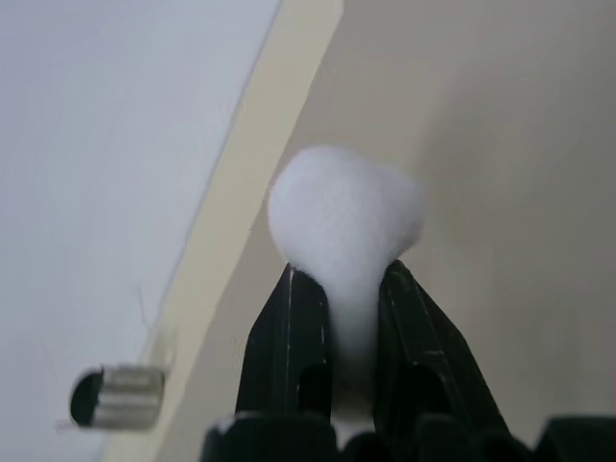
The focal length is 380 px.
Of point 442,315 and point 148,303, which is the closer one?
point 442,315

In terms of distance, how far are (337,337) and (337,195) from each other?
0.026 metres

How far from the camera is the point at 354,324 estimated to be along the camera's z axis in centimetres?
6.9

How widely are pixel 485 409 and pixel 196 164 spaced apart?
48.9 centimetres

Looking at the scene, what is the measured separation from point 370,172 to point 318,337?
0.034 meters

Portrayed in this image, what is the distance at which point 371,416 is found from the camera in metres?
0.073

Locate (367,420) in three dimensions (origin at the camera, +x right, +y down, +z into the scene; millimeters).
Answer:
(11, 36, 73)

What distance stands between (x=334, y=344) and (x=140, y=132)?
464 millimetres

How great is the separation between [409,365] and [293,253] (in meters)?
0.029

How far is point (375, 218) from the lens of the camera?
0.236 ft

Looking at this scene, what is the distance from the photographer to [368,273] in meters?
0.070

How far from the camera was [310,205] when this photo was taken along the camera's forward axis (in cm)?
7.3

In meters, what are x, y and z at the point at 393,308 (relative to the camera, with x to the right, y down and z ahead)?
(0.015, 0.013, 0.066)

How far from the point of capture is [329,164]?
0.250 ft

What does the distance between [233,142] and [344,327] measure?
417 mm

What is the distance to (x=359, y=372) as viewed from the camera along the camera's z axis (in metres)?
0.070

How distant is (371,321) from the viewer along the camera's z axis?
0.227 ft

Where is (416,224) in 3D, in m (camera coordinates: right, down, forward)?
(0.023, -0.002, 0.080)

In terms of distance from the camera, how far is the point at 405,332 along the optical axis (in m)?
0.063

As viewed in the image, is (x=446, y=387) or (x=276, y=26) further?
(x=276, y=26)

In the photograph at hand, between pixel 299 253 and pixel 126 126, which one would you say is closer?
pixel 299 253
